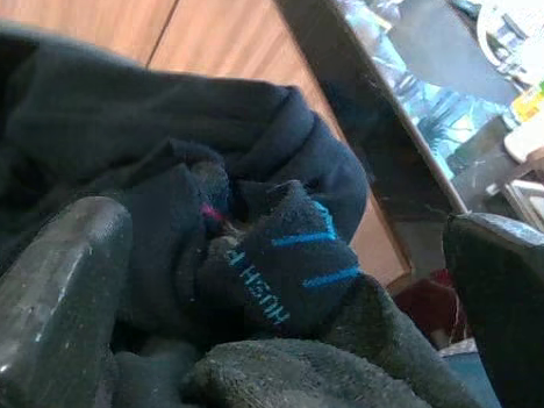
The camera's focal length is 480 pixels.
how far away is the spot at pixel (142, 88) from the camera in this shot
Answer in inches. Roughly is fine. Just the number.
9
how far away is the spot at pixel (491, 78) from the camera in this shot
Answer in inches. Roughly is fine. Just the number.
34
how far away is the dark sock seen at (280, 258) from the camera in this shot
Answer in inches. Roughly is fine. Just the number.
6
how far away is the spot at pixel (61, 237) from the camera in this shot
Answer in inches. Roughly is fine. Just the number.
3
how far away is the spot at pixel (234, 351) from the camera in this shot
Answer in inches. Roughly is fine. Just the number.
5
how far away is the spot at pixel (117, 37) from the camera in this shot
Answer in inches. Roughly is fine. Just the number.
40
